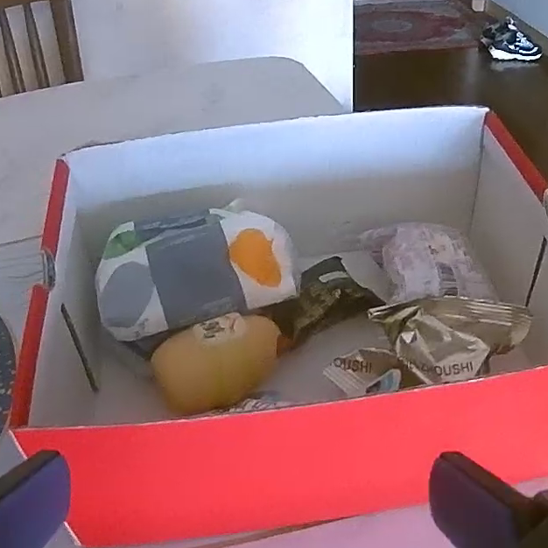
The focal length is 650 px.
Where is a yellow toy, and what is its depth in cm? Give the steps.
Location: (214, 368)
Edges: (157, 385), (279, 343)
Span in pixels = √((279 − 157)² + (385 − 343)²) = 129 px
Physical span ≈ 7.1 cm
Depth = focal length × physical span / span in pixels = 650 × 7.1 / 129 = 35.8 cm
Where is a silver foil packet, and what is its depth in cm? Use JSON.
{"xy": [452, 337], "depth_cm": 34.3}
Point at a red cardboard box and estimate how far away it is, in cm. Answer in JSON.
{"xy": [328, 455], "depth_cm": 26.6}
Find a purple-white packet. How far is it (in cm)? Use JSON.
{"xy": [430, 261], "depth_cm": 38.4}
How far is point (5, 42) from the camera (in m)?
1.198
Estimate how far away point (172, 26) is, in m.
1.307
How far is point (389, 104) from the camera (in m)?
2.197
